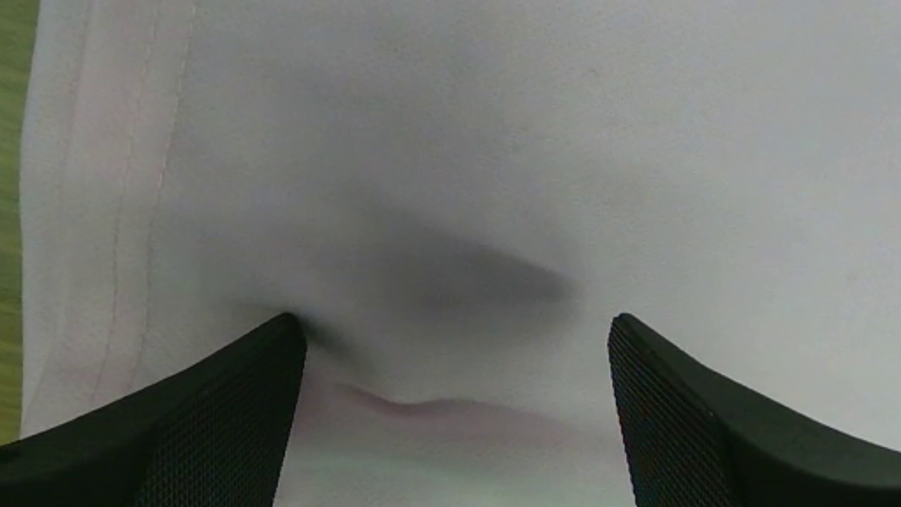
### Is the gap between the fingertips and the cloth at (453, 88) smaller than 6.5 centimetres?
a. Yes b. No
a

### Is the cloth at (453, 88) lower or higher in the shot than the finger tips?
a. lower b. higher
b

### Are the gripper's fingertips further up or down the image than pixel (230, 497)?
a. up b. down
a

